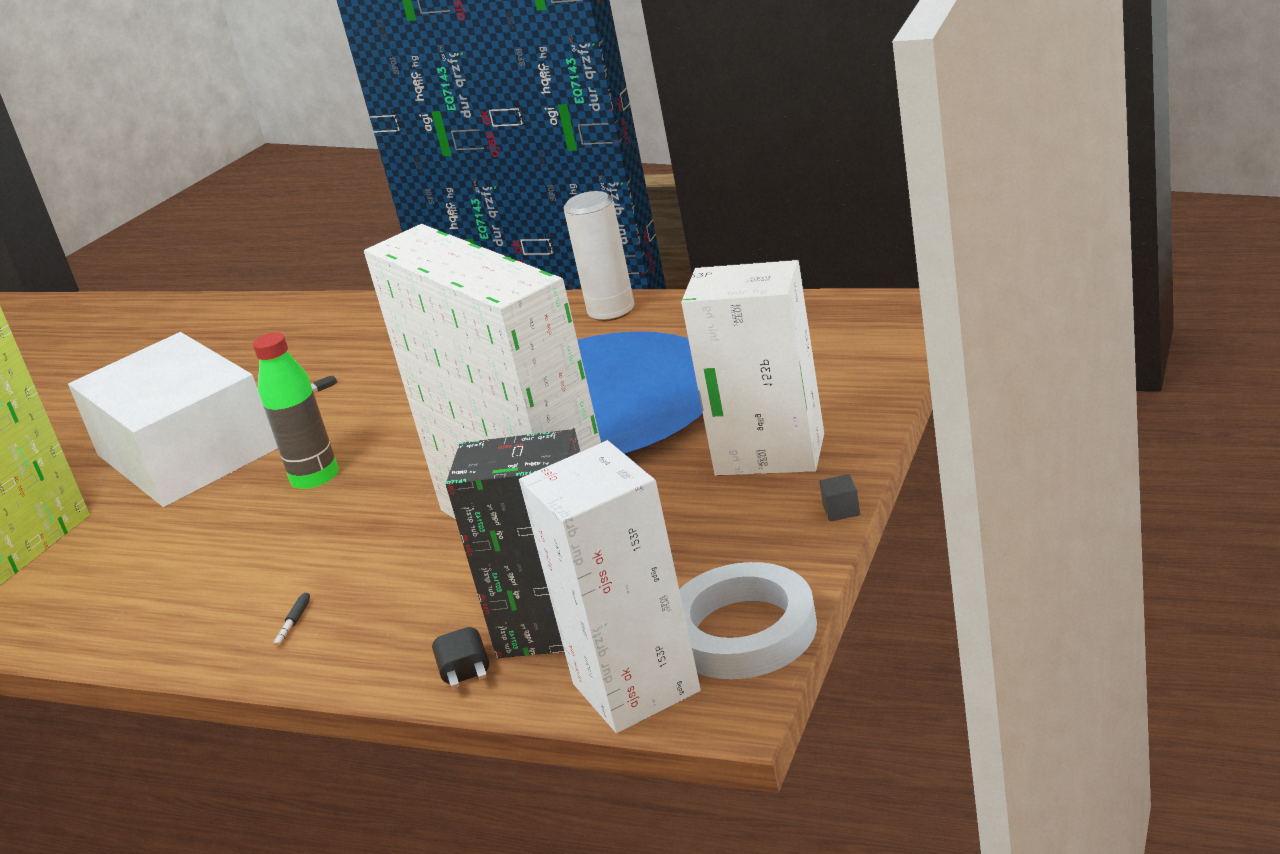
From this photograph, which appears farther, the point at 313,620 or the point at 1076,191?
the point at 313,620

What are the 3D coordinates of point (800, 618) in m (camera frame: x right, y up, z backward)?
(0.120, -0.143, -1.193)

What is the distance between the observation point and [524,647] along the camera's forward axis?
1.252 meters

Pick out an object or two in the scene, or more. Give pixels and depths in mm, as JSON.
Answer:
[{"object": "can", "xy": [599, 255], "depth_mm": 1700}, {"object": "block", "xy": [839, 497], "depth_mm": 1325}]

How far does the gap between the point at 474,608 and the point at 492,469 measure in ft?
0.617

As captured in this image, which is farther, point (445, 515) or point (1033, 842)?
point (445, 515)

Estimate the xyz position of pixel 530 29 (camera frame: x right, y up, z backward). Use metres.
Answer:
(-0.186, 0.675, -2.714)

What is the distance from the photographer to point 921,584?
7.923ft

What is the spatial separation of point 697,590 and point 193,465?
0.593 m

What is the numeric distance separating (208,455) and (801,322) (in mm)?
616

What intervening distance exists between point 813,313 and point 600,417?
0.271m

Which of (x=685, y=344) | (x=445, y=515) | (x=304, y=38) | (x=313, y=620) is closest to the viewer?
(x=313, y=620)

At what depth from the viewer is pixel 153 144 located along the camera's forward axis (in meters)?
4.559

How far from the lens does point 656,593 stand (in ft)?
3.691

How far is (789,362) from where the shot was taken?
1354mm

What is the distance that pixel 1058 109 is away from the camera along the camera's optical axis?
1.139 m

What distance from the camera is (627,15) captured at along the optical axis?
3.946m

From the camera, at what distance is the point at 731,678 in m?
1.185
